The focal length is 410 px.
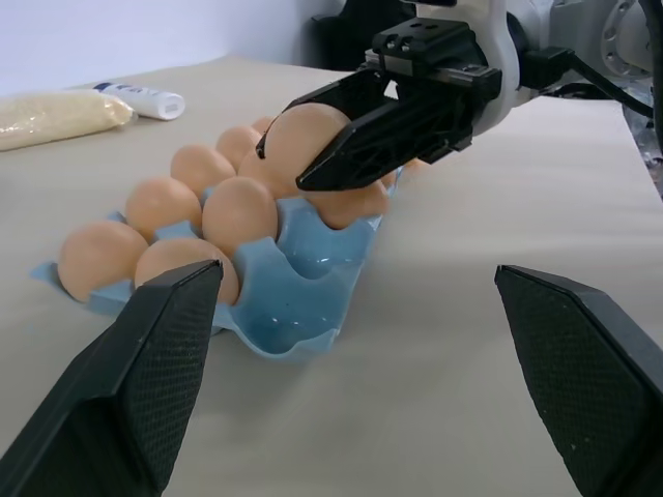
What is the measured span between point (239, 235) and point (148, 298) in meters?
0.122

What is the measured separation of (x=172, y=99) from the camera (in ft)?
1.540

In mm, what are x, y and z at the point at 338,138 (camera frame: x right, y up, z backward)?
(3, 49, -179)

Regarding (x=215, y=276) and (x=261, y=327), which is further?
(x=261, y=327)

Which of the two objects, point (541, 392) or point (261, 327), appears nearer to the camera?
point (541, 392)

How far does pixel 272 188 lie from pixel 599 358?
175 millimetres

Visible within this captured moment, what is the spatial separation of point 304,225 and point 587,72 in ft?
0.519

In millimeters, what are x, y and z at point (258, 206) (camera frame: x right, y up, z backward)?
(-35, 21, -198)

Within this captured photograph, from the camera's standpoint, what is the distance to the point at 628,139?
47.8 cm

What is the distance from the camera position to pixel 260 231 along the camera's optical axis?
0.196 metres

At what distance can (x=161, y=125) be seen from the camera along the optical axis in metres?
0.469

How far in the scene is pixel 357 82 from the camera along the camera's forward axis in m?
0.215

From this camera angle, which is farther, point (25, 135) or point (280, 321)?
point (25, 135)

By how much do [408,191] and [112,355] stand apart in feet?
0.942

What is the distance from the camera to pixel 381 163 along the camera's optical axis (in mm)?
183

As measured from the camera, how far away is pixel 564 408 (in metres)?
0.075

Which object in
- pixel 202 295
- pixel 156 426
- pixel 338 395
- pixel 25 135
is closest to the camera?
pixel 156 426

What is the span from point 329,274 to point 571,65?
15.2cm

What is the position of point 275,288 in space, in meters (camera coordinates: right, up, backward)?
(-0.024, -0.016, -0.174)

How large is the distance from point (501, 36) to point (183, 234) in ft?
0.554

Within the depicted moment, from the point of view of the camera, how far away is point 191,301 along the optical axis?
0.268 feet

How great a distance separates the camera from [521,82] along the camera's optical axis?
195 mm

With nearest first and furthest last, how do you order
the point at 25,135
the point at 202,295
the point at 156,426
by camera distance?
the point at 156,426 < the point at 202,295 < the point at 25,135
